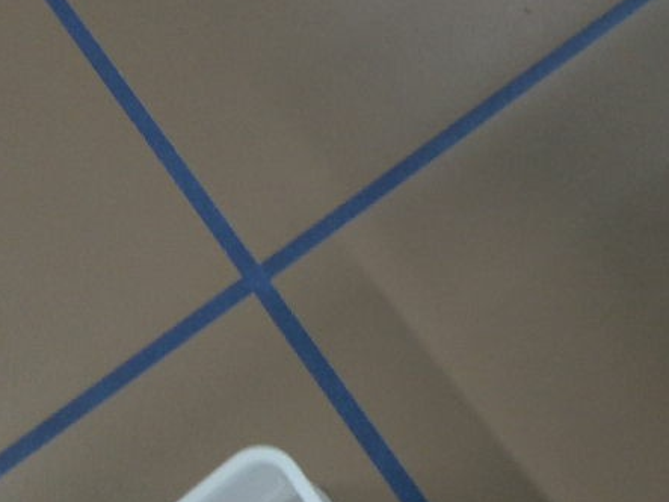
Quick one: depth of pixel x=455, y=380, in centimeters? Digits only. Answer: 32.8
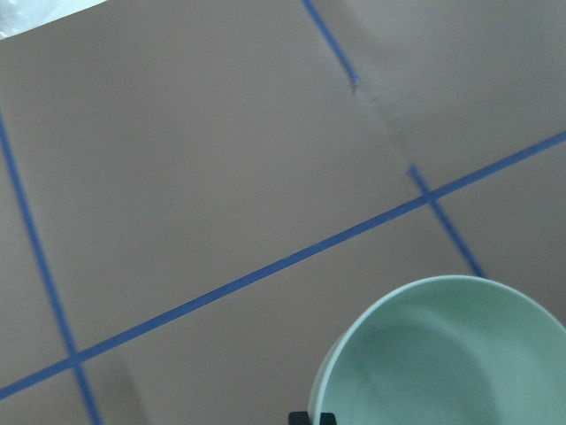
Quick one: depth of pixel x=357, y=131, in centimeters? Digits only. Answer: 46.1
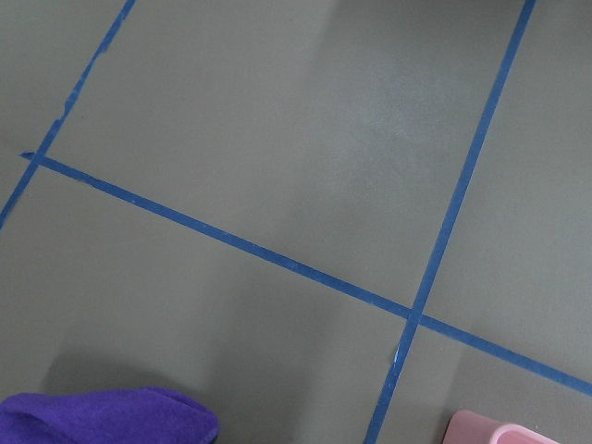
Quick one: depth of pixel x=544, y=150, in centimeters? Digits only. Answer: 41.4
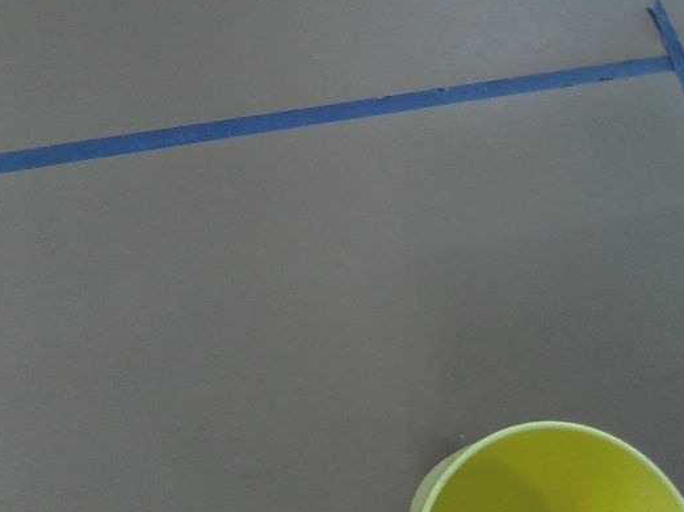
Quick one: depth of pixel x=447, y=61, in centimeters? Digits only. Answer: 30.9
